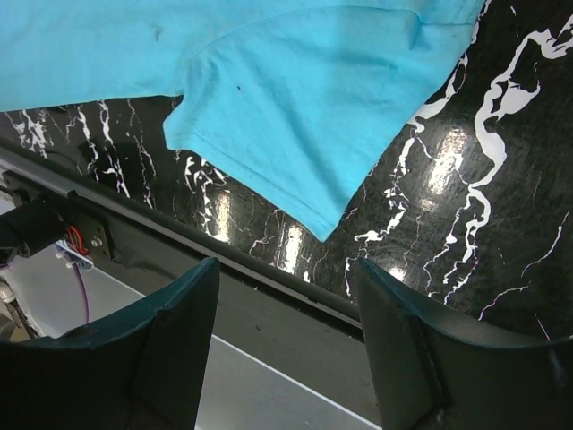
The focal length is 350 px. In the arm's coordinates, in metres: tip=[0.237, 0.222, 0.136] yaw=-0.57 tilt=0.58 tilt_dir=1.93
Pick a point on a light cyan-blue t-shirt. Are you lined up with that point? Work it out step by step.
Light cyan-blue t-shirt: at (299, 90)
Where the gripper would land: (370, 165)
Gap right in the picture: about -0.054 m
Gap up in the picture: about 0.046 m
Picture right, in the arm's axes = (cos(yaw), sin(yaw)) = (cos(-0.57), sin(-0.57)) = (0.842, -0.540)
Picture up, in the arm's axes = (-sin(yaw), cos(yaw)) = (0.540, 0.842)
Move = gap right * picture right + gap up * picture up = -0.054 * (0.842, -0.540) + 0.046 * (0.540, 0.842) = (-0.021, 0.068) m
New position = tip + move = (0.237, 0.222) + (-0.021, 0.068) = (0.216, 0.290) m
Distance to move = sqrt((-0.021)^2 + 0.068^2) = 0.071 m
Lined up (within 0.02 m)? 0.071 >= 0.02, so no
